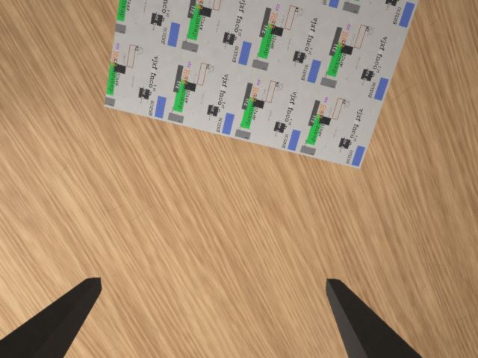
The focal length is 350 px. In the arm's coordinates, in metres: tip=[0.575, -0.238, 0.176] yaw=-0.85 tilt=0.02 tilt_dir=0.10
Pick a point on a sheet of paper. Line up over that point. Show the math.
Sheet of paper: pixel (261, 68)
Going straight down, the gripper lands at: (229, 150)
Offset right in the picture ≈ 0.035 m
Offset up in the picture ≈ 0.089 m
Picture right, in the arm's axes = (cos(yaw), sin(yaw)) = (cos(-0.85), sin(-0.85)) = (0.660, -0.751)
Picture up, in the arm's axes = (-sin(yaw), cos(yaw)) = (0.751, 0.660)
Move = offset right × picture right + offset up × picture up = 0.035 × (0.660, -0.751) + 0.089 × (0.751, 0.660) = (0.090, 0.032) m
Target = tip + move = (0.575, -0.238) + (0.090, 0.032) = (0.665, -0.206) m
Length of the move = √(0.090² + 0.032²) = 0.096 m
Lined up to begin with (within 0.02 m)? 0.096 ≥ 0.02, so no
